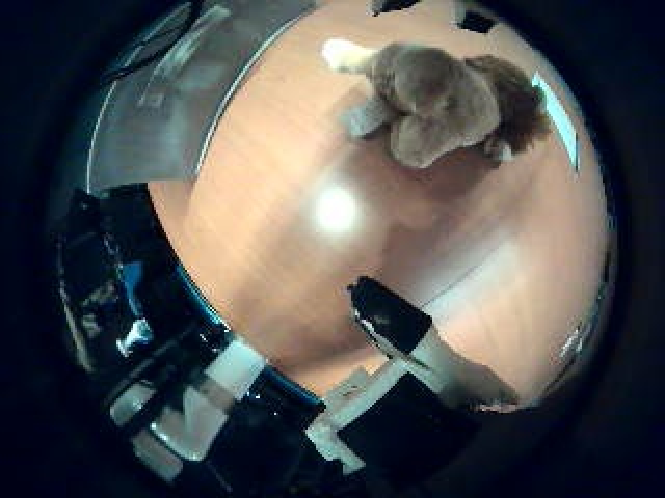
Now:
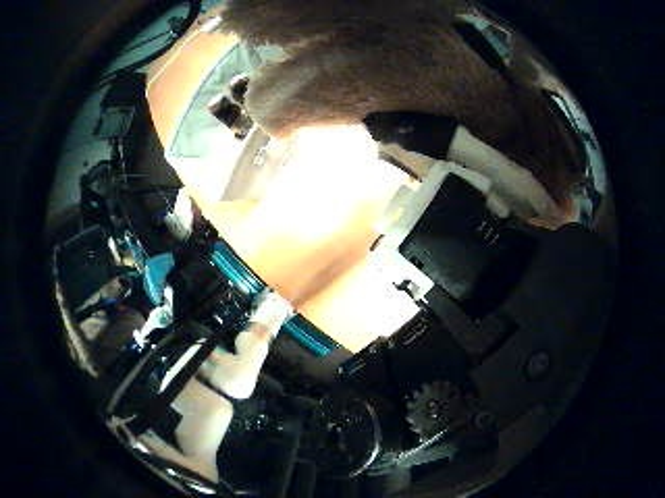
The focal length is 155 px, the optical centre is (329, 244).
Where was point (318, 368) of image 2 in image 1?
hidden
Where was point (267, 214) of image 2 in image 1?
[204, 209]
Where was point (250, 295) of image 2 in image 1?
[220, 325]
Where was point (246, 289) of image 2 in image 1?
[214, 319]
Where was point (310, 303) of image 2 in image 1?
[293, 366]
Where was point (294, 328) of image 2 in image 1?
[280, 377]
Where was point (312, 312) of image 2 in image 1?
[298, 376]
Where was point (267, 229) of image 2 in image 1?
[207, 236]
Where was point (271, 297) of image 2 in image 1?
[240, 340]
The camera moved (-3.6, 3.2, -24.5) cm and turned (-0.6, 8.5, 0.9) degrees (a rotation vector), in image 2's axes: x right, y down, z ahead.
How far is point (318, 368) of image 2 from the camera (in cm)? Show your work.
Match in image 1: hidden, so can't triangulate
Depth by eye: about 176.1 cm
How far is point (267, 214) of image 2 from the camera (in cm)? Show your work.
Match in image 1: (204, 209)
Lens distortion: too large to triangulate
Depth by eye: about 39.8 cm
